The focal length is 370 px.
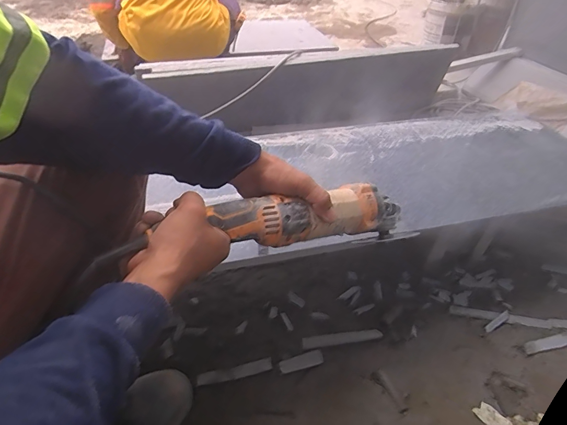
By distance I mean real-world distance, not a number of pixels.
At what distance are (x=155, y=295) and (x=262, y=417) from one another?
1.235 ft

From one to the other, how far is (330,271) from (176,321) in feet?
1.095

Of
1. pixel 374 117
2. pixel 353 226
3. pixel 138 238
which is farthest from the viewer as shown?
pixel 374 117

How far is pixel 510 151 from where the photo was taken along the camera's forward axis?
2.739 ft

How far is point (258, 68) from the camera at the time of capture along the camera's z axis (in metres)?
1.119

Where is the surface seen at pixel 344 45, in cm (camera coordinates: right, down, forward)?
(39.4, -107.7, 237.3)

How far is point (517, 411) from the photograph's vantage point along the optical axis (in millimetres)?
594

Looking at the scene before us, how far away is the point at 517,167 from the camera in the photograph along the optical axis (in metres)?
0.791

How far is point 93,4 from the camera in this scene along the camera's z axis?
1.383 metres

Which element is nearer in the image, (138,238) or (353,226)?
(138,238)

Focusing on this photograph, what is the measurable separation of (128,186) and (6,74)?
6.75 inches

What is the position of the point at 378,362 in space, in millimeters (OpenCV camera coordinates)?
(166, 261, 642)

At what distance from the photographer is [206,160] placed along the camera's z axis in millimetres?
446

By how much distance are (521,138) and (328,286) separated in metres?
0.598

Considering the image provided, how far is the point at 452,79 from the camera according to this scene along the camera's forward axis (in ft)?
5.867

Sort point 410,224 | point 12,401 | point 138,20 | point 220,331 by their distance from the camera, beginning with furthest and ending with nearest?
point 138,20, point 220,331, point 410,224, point 12,401

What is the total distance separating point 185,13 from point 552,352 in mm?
1448

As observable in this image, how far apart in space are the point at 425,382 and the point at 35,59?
2.231 feet

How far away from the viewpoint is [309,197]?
0.464 m

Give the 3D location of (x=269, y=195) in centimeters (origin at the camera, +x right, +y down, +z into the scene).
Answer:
(-1.7, -2.2, 46.8)

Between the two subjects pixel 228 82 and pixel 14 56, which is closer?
pixel 14 56

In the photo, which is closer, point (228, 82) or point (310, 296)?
point (310, 296)

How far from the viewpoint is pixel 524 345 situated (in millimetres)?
678
